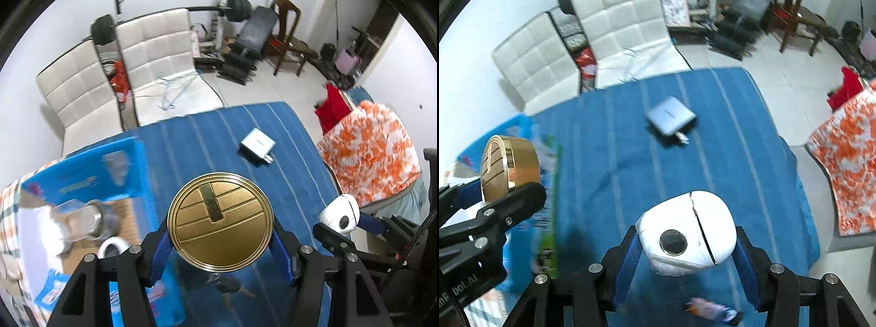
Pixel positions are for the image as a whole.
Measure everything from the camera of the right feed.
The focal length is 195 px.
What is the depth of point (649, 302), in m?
0.225
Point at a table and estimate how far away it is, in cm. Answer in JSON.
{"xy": [692, 171], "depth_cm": 27.5}
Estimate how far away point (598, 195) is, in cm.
27.2
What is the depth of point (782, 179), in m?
0.263
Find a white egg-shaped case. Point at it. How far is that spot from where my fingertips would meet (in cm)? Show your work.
Where the fingertips would meet: at (686, 233), depth ≈ 12.9 cm
White egg-shaped case: at (687, 234), depth ≈ 9.7 cm
Ahead = object depth − fingertip depth = 9.7 − 12.9 = -3.2 cm
Right of the fingertips ≈ 0.0 cm
Down from the fingertips ≈ -0.8 cm
Total distance = √(ahead² + right² + down²) = √((-3.2)² + 0.0² + (-0.8)²) = 3.3 cm
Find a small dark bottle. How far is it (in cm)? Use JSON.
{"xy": [713, 310], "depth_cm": 21.1}
